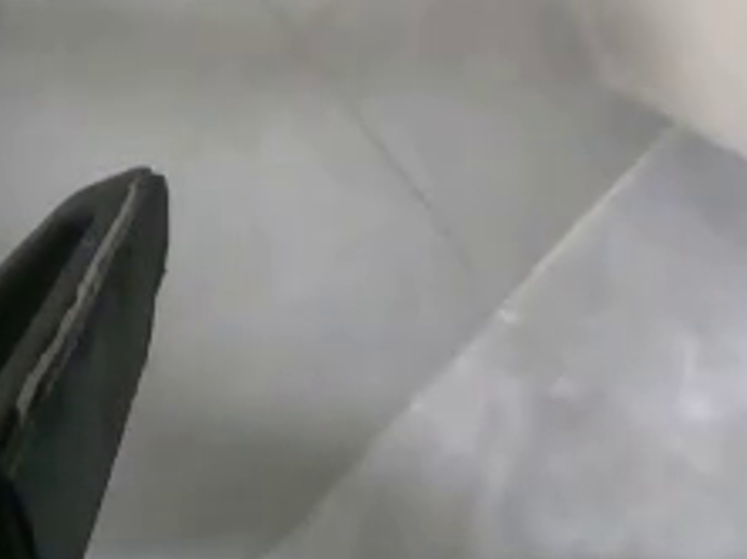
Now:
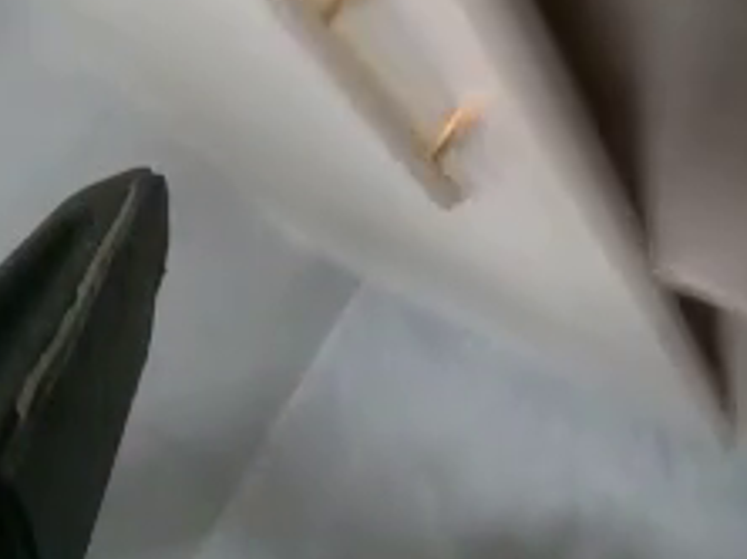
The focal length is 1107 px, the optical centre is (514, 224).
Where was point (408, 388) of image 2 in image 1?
[692, 249]
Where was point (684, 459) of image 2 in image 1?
out of view
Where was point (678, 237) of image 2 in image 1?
out of view
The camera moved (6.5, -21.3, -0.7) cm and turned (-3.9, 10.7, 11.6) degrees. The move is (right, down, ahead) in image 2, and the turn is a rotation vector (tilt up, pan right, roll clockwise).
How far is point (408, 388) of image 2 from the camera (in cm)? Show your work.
In image 1: (692, 249)
Lens distortion: small
With the camera's turn undone = (692, 249) rotated by (3.9, -10.7, -11.6) degrees = (479, 159)
Shift in y = 159 - 388 = -229 px
Pixels from centre = 159 - 224 = -65 px
Depth = (focal length × move down - pixels from centre × move ahead) / shift = (1107 × (-21.3) - (-65) × (-0.7)) / (-229) = (-23579.1 - 45.5) / (-229) = -23624.6 / (-229) = 103.2 cm
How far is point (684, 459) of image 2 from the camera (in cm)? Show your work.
In image 1: out of view, so can't triangulate
Depth by eye ≈ 92.2 cm
